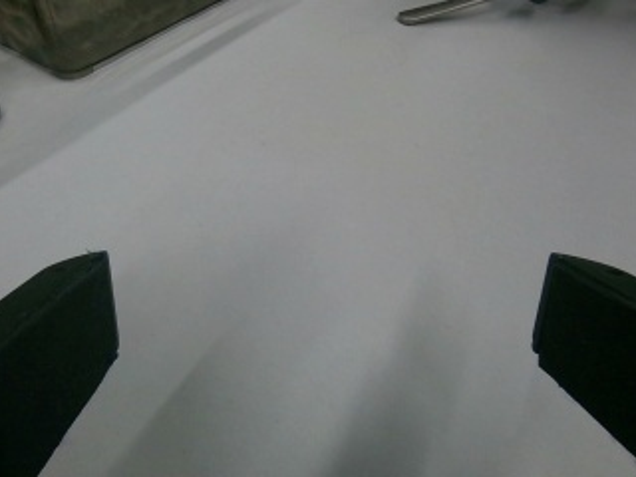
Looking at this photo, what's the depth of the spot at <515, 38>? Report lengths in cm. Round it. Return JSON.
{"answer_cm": 29}
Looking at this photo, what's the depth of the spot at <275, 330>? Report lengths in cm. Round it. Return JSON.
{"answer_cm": 13}
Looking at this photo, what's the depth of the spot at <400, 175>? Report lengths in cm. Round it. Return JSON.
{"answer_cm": 19}
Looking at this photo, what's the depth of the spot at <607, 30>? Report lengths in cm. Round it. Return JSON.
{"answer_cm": 31}
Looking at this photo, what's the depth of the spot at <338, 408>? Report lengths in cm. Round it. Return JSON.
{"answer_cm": 12}
